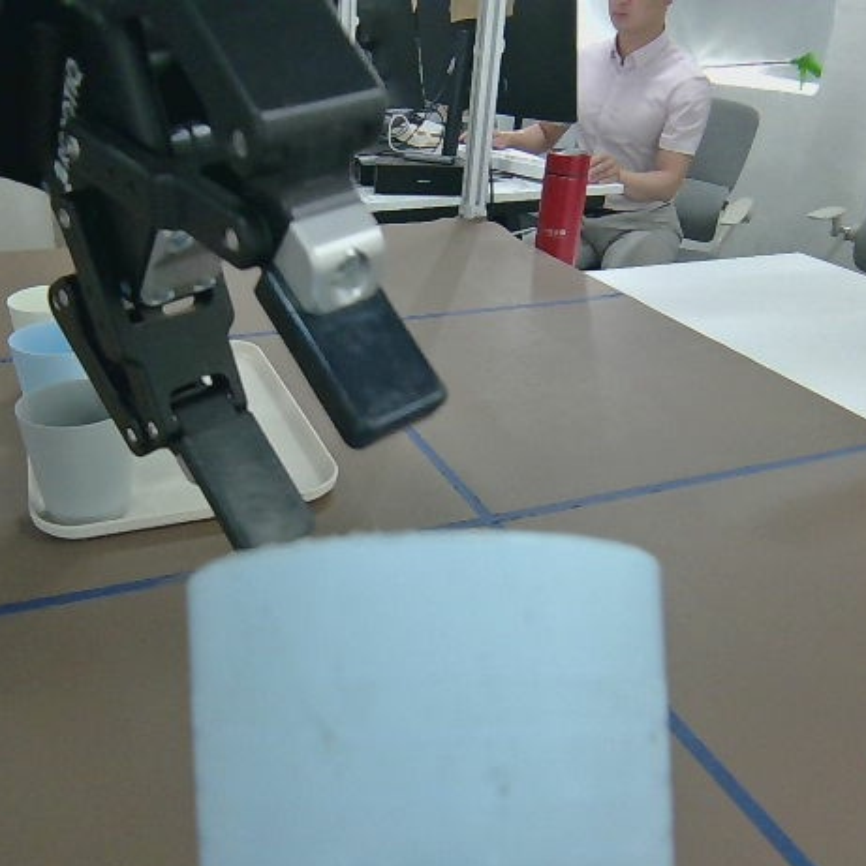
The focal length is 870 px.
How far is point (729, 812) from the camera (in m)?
0.40
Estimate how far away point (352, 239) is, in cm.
19.5
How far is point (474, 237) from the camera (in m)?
1.30
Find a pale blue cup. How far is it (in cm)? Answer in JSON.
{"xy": [429, 712], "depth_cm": 9.7}
